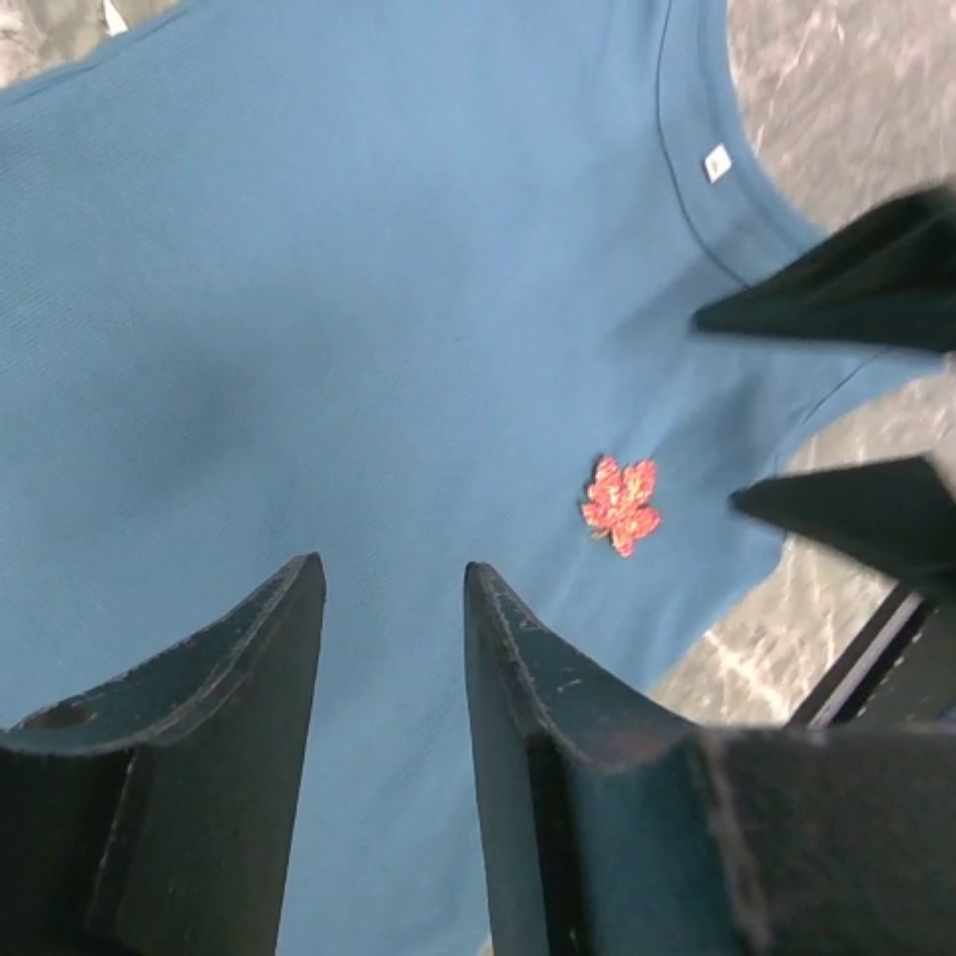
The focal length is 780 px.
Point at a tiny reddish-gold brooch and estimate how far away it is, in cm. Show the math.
Pixel: (616, 508)
Edges: (617, 549), (625, 466)
Size in pixels = sqrt((625 - 617)**2 + (549 - 466)**2) = 83 px
Physical size ~ 3.7 cm
Depth = focal length * physical size / size in pixels = 780 * 3.7 / 83 = 34.8 cm
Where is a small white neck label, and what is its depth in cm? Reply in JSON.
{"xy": [717, 160], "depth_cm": 36.8}
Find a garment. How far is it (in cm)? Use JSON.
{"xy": [279, 279], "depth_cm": 27.6}
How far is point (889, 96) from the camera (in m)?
0.427
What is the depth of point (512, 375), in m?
0.322
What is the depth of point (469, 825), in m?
0.318
